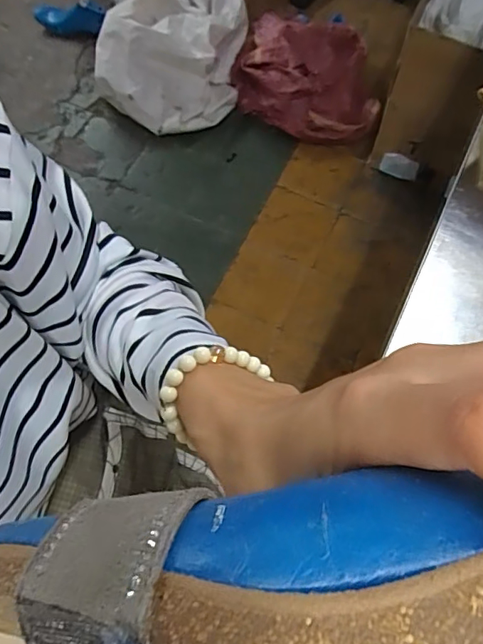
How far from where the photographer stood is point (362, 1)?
1.849 m

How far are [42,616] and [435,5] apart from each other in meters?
1.521

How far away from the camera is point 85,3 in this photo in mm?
1635

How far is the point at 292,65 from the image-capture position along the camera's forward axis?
5.004ft

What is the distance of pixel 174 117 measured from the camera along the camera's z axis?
5.102 ft

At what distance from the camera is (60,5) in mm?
1709

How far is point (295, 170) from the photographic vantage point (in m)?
1.525

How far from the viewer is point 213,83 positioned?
161.0 centimetres

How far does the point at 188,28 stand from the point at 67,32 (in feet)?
1.462

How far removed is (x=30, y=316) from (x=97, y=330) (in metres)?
0.040

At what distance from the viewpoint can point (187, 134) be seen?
5.155ft

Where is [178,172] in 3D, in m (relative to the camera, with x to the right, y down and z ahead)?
(-0.184, -0.445, 1.543)

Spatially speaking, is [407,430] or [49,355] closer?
[407,430]

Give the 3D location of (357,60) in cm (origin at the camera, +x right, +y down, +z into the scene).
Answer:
(35.7, -79.6, 157.0)

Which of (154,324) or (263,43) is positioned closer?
(154,324)

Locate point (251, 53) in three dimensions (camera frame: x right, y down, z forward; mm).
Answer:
(34, -812, 1579)

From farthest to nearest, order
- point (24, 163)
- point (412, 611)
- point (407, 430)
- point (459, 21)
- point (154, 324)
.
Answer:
point (459, 21)
point (154, 324)
point (24, 163)
point (407, 430)
point (412, 611)

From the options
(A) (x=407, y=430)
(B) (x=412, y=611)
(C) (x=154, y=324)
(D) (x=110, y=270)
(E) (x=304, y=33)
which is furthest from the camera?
(E) (x=304, y=33)

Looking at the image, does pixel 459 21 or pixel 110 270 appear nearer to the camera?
pixel 110 270

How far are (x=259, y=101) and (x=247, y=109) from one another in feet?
0.138

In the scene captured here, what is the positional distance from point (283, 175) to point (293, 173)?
0.032m

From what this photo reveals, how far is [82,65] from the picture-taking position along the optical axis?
1.652 m

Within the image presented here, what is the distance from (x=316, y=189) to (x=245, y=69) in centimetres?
43.9
